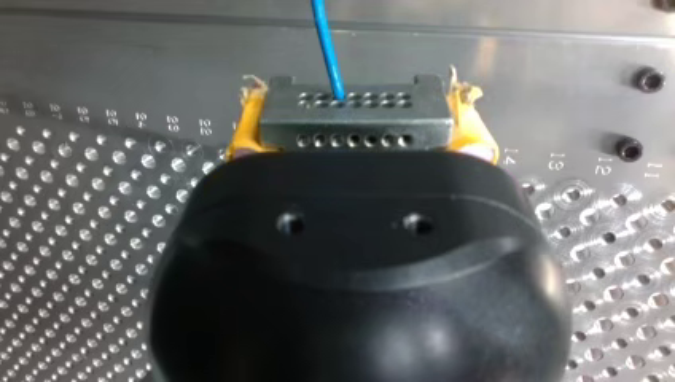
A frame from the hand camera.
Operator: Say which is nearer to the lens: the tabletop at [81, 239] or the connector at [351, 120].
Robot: The connector
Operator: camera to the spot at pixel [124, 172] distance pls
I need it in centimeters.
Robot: Around 29.2 cm
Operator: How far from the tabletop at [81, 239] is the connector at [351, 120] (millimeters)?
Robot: Around 279 mm
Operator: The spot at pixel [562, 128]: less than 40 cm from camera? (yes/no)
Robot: Yes
